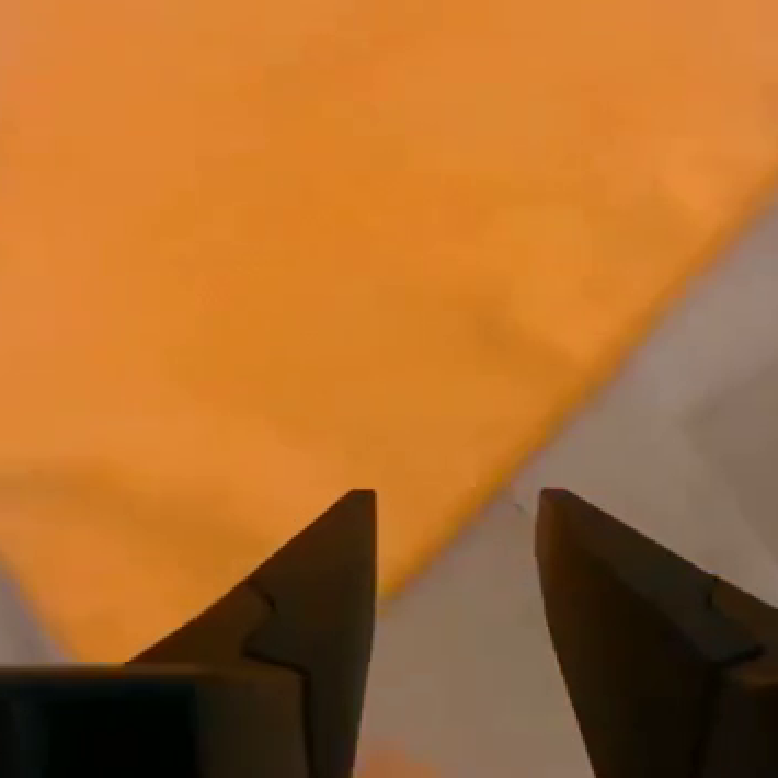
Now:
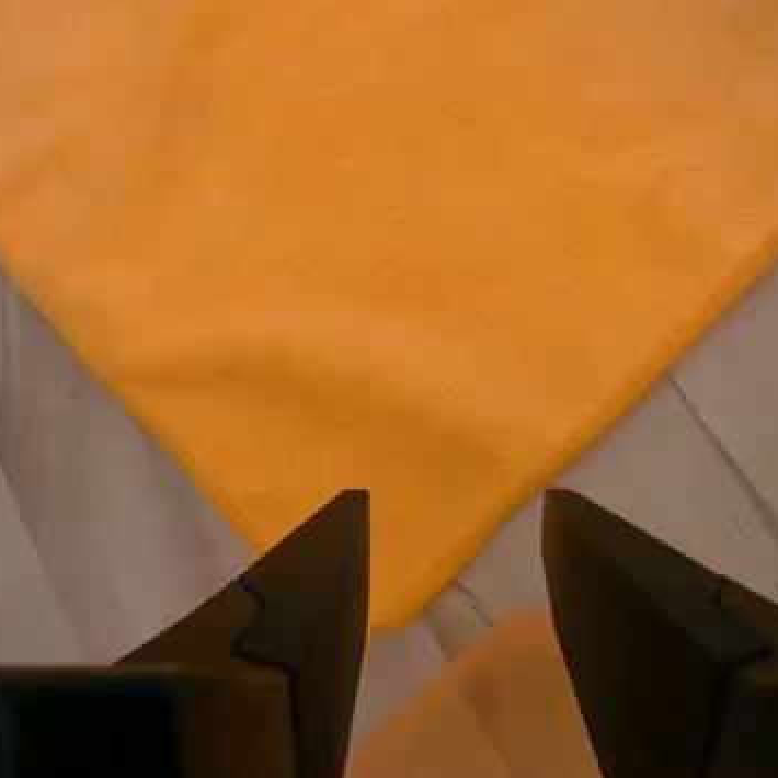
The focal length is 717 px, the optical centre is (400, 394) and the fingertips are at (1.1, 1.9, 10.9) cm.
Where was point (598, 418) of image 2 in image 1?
[431, 538]
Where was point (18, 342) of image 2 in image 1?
out of view
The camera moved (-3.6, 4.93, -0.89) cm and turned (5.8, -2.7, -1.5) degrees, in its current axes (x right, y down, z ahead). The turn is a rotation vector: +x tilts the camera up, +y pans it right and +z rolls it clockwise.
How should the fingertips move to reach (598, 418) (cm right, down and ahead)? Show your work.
Same point in image 1: (431, 538)
Lens distortion: small
With the camera's turn undone = (431, 538) rotated by (-5.8, 2.7, 1.5) degrees = (461, 617)
Disparity in y = 617 - 418 = 199 px
Pixels from centre = 617 - 394 = 223 px
Depth = (focal length × move down - pixels from centre × move ahead) / disparity = (717 × 4.93 - 223 × (-0.89)) / 199 = (3534.81 - (-198.47)) / 199 = 3733.28 / 199 = 18.8 cm
Right of the camera = (x - centre x) × depth / focal length = (598 - 400) × 18.8 / 717 = 5.2 cm
Down from the camera = (y - centre y) × depth / focal length = (418 - 394) × 18.8 / 717 = 0.6 cm
Offset = (right, down, depth) - fingertips = (5.2, 0.6, 18.8) - (1.1, 1.9, 10.9) = (4.1, -1.3, 7.9) cm
Between the fingers? no
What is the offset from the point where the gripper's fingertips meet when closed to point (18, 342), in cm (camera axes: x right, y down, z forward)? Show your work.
Same point in image 1: out of view, so can't triangulate
Estimated depth ≈ 23.0 cm
Right of the camera = (x - centre x) × depth / focal length = (18 - 400) × 23.0 / 717 = -12.3 cm
Down from the camera = (y - centre y) × depth / focal length = (342 - 394) × 23.0 / 717 = -1.7 cm
Offset = (right, down, depth) - fingertips = (-12.3, -1.7, 23.0) - (1.1, 1.9, 10.9) = (-13.4, -3.6, 12.1) cm
Between the fingers? no
